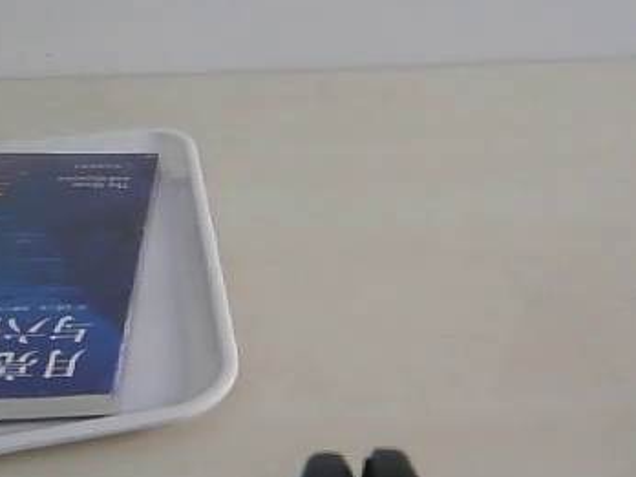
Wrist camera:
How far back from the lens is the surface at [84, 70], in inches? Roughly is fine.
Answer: Looks like 26 inches.
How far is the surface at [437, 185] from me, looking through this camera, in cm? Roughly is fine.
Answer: Around 53 centimetres.
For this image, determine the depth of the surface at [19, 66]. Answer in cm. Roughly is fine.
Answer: Looks like 67 centimetres.
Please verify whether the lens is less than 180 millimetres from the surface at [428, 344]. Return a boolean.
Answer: False
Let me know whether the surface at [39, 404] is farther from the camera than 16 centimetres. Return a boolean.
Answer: True
